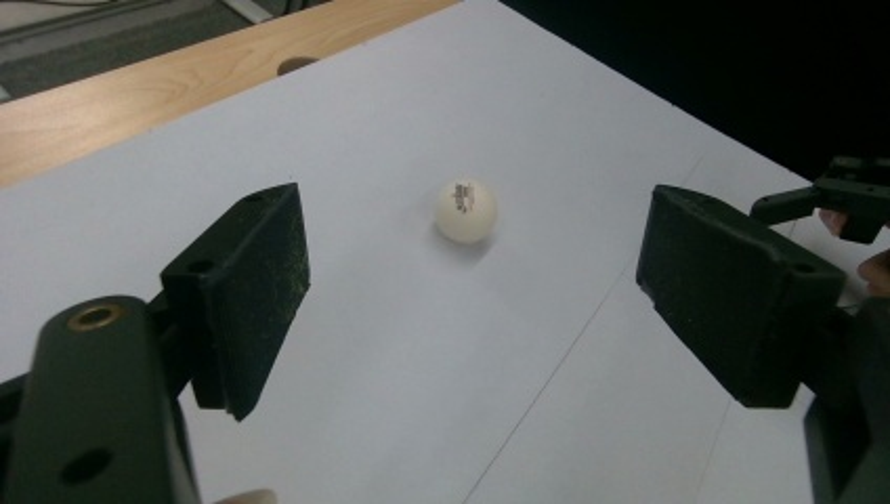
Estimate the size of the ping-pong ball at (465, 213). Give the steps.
Real span ~ 3.8 cm
Endpoints: (465, 179), (465, 242)
Span in pixels = 242 - 179 = 63 px
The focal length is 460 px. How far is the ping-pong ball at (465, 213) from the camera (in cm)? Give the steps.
Depth = focal length * real span / span in pixels = 460 * 3.8 / 63 = 27.7 cm
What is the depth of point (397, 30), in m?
0.45
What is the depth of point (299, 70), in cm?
37.6
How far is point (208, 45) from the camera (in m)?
0.41
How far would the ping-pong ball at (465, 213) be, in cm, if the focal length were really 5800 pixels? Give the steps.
Depth = focal length * real span / span in pixels = 5800 * 3.8 / 63 = 349.8 cm
